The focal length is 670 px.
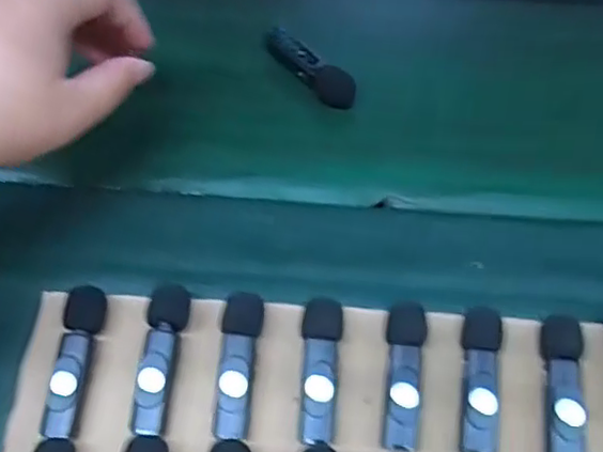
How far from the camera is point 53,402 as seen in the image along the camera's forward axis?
11.43 inches

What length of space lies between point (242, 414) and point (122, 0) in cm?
19.7

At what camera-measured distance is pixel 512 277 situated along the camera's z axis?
1.087ft

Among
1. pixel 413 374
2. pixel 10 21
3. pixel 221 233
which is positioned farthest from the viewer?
pixel 221 233

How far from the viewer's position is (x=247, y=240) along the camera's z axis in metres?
0.344

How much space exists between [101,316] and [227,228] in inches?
3.06

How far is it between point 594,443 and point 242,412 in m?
0.154

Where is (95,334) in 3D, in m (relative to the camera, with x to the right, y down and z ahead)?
(-0.095, 0.050, 0.309)

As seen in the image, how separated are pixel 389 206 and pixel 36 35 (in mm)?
189

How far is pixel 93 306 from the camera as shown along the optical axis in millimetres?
311

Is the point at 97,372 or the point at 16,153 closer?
the point at 16,153

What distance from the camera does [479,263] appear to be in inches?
13.28

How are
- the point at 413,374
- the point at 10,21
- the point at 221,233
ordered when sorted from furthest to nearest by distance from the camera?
1. the point at 221,233
2. the point at 413,374
3. the point at 10,21

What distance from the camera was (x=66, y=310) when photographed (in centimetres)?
30.7

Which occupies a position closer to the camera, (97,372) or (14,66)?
(14,66)

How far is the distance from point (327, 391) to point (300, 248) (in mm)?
82

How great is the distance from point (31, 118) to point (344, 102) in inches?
6.99

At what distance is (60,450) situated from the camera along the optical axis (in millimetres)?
282

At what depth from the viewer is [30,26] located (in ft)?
0.877

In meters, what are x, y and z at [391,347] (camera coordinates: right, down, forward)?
(0.040, 0.054, 0.299)

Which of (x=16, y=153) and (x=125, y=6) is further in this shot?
(x=125, y=6)

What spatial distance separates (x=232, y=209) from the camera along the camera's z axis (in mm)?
357

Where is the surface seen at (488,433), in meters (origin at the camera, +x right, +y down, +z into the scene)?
(0.079, 0.088, 0.283)
